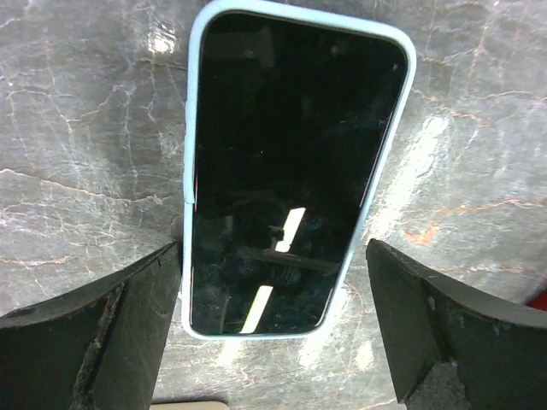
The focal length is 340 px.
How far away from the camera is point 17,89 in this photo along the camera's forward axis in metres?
0.106

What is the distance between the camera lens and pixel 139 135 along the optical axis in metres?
0.121

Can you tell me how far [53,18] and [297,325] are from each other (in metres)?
0.161

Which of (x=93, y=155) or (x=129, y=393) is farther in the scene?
(x=93, y=155)

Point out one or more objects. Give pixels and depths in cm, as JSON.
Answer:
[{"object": "light blue case", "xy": [291, 166], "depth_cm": 12.9}]

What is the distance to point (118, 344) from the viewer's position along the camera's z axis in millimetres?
89

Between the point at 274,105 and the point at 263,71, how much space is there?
0.012m

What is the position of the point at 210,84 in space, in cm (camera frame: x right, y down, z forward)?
(-2.2, -4.0, 10.9)

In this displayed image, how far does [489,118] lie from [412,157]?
1.43 inches

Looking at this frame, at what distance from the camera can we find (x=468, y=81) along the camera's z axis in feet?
0.433

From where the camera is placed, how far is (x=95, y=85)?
0.358 ft

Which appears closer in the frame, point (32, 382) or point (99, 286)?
point (32, 382)

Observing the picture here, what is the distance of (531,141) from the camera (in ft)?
0.504

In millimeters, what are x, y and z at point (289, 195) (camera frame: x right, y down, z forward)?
(4, -4, 135)

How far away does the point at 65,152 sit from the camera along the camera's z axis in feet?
0.391

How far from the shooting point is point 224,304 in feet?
0.526

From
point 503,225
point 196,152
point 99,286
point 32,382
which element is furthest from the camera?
point 503,225

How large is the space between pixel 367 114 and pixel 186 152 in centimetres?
6.8
